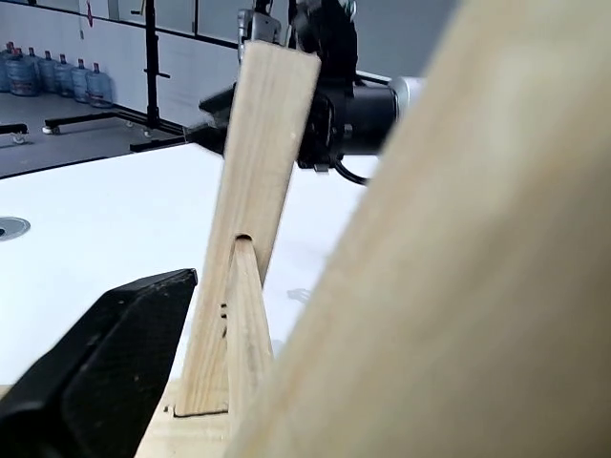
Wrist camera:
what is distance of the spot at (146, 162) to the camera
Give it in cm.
55.4
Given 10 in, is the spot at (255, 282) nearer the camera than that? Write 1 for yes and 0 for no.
1
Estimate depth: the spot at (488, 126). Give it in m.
0.055
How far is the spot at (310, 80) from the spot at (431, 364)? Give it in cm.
14.6
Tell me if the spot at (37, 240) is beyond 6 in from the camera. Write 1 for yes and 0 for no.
1
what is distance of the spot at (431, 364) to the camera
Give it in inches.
2.2
